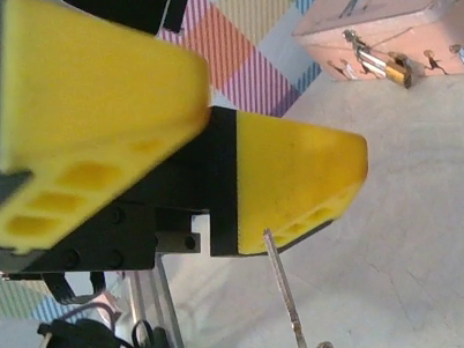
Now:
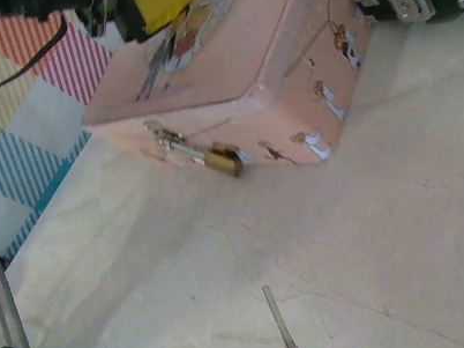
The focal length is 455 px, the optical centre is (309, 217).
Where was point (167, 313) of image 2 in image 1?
[322, 339]
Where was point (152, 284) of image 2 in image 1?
[308, 307]
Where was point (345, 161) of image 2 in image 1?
out of view
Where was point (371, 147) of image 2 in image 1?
out of view
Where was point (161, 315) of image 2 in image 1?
[314, 338]
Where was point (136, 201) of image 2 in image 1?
hidden
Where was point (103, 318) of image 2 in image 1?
[255, 326]
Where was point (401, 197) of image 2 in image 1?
out of view
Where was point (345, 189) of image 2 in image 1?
out of view
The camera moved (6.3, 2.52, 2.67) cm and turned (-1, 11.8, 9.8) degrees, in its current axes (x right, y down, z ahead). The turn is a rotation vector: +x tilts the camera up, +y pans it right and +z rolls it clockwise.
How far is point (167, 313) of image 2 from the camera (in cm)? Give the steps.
Same point in image 1: (322, 339)
Lens distortion: small
Without the rotation = (322, 339) rotated by (1, -11.8, -9.8) degrees = (248, 336)
Disparity in x = 248 - 167 = 81 px
Pixels from centre = 248 - 309 = -61 px
Depth = (focal length * move right - pixels from centre * move ahead) / disparity = (455 * 6.3 - (-61) * 2.67) / 81 = (2866.5 - (-162.87)) / 81 = 3029.37 / 81 = 37.4 cm
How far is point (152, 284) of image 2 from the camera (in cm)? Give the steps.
Same point in image 1: (308, 307)
Lens distortion: small
Without the rotation = (308, 307) rotated by (1, -11.8, -9.8) degrees = (229, 307)
Disparity in x = 229 - 152 = 77 px
Pixels from centre = 229 - 309 = -80 px
Depth = (focal length * move right - pixels from centre * move ahead) / disparity = (455 * 6.3 - (-80) * 2.67) / 77 = (2866.5 - (-213.6)) / 77 = 3080.1 / 77 = 40.0 cm
